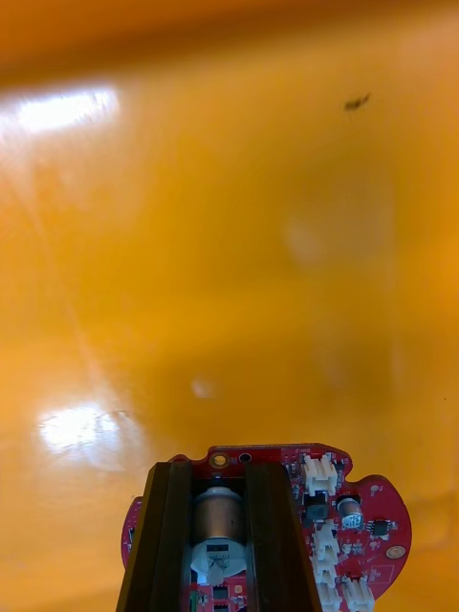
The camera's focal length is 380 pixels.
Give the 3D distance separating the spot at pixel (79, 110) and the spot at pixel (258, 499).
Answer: 11.1 centimetres
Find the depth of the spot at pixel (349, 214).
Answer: 12.7 centimetres
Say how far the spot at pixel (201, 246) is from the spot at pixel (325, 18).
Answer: 7.3 centimetres
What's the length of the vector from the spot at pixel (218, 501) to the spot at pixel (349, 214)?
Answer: 9.7 centimetres
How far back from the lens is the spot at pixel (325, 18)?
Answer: 10.3 centimetres
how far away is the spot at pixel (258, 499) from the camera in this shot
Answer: 8.7 centimetres
